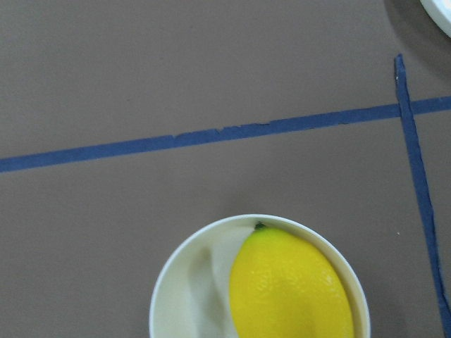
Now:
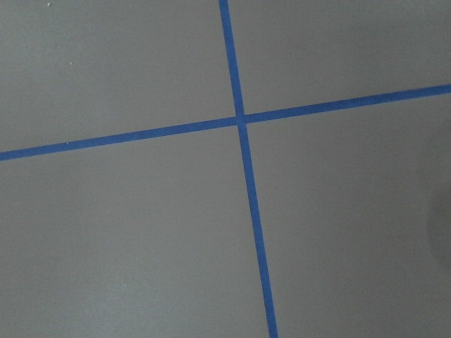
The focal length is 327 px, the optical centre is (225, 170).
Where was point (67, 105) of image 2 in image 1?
out of view
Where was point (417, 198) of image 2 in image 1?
[115, 312]
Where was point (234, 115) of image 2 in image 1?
out of view
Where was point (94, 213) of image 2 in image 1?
out of view
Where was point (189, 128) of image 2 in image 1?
out of view
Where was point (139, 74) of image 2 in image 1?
out of view
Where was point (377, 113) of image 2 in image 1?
[59, 176]
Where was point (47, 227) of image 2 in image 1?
out of view
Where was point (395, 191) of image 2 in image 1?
[83, 299]
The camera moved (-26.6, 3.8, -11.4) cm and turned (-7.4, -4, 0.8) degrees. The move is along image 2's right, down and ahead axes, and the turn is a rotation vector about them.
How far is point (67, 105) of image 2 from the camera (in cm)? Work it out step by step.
Same point in image 1: out of view, so can't triangulate
Depth by eye ≈ 38.4 cm
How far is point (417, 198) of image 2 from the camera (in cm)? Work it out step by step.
Same point in image 1: (115, 312)
Lens distortion: small
Corrected for the turn = (115, 312) rotated by (7.4, 4, -0.8) degrees = (146, 263)
Disparity in x = 146 - 417 = -271 px
Pixels from centre = 146 - 225 = -79 px
Depth = (focal length * move right - pixels from centre * move ahead) / disparity = (327 * (-26.6) - (-79) * (-11.4)) / (-271) = (-8698.2 - 900.6) / (-271) = -9598.8 / (-271) = 35.4 cm
